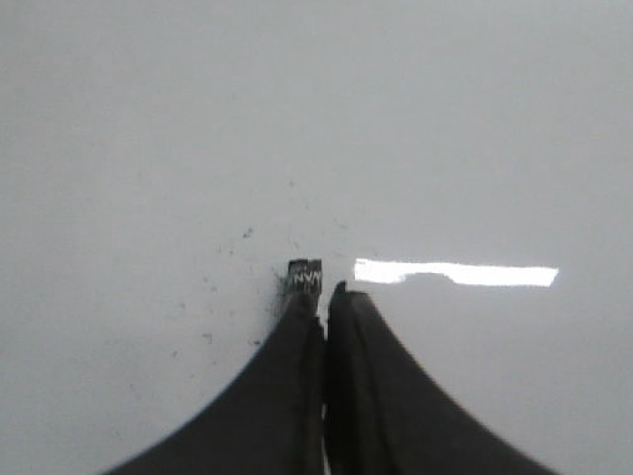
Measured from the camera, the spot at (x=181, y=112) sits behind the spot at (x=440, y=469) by 0.32 meters.
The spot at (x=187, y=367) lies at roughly 0.37 meters from the camera.
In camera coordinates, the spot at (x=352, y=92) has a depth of 0.39 meters.
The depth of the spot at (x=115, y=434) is 0.37 meters.
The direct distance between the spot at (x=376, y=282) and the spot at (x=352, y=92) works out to 0.12 meters.
